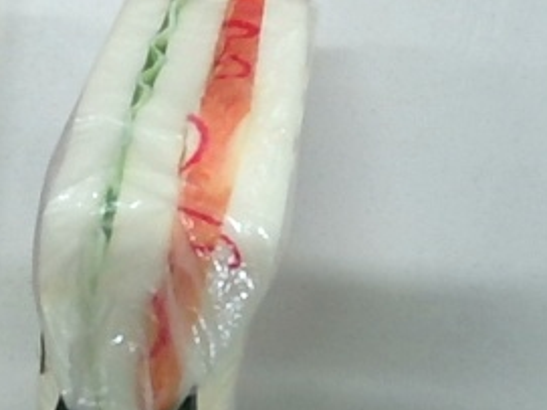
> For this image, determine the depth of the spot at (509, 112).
28.2 centimeters
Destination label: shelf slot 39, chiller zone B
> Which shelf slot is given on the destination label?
The label gives shelf slot 39.
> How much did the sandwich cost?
Can't tell from the photo
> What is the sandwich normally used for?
Eating as a meal or snack
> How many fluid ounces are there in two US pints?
32 US fluid ounces
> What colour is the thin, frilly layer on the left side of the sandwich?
The frilly layer is green.
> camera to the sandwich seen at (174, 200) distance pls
14.7 centimeters
